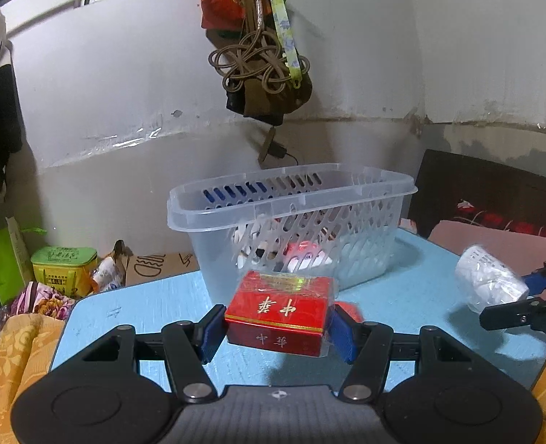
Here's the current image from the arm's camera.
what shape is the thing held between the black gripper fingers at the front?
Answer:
it's a boxy, rectangular shape.
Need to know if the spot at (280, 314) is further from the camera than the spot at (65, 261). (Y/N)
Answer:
N
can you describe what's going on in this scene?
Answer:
a black gripper is holding a shiny red package in front of a see-through basket with slotted sides on a light blue tabletop. another gripper at the right edge has a whitish object, and there's a plain pale wall behind with a bundle of cords and bags hanging on it. some colourful packages and other bits sit off to the left.
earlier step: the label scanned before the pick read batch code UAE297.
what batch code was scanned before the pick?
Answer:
it was UAE297
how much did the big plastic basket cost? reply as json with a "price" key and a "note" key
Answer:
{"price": null, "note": "can't tell the price from the photo"}
